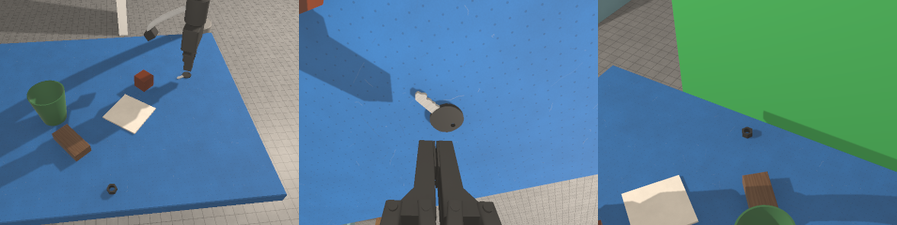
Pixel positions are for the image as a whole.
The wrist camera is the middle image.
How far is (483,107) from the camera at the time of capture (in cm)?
15.5

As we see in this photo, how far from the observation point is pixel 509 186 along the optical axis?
0.229 meters

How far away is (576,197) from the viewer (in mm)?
1541

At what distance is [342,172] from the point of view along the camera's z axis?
7.56 inches

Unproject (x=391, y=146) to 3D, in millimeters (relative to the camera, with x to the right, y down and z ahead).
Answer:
(-54, 32, 174)

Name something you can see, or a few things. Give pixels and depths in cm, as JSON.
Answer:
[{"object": "key", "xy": [441, 113], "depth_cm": 15.0}]

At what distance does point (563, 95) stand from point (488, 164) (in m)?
0.092

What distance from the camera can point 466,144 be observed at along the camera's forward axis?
180 mm

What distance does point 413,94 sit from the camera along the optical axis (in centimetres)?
14.1

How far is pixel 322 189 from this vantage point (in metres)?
0.210

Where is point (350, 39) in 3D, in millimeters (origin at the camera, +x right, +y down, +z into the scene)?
(-62, -46, 112)

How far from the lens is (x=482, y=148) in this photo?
0.608 feet
